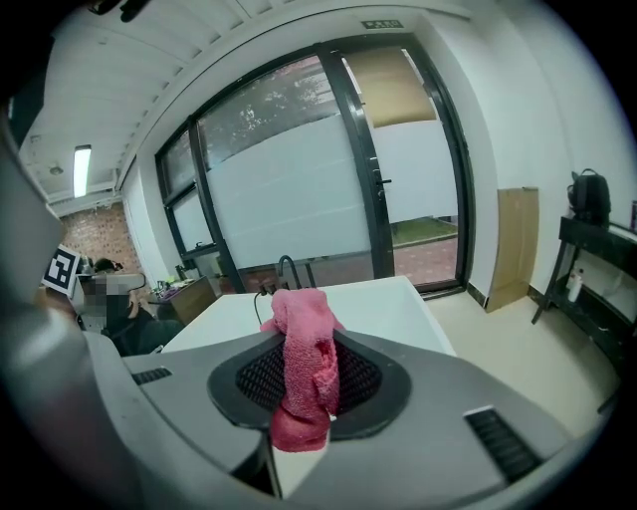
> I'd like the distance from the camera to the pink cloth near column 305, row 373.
7.7 centimeters
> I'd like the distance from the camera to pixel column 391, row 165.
100.4 centimeters
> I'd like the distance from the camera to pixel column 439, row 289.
125.6 centimeters
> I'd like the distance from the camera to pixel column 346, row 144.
101.0 centimeters
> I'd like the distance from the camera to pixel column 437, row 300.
119.6 centimeters
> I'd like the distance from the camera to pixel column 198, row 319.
86.8 centimeters
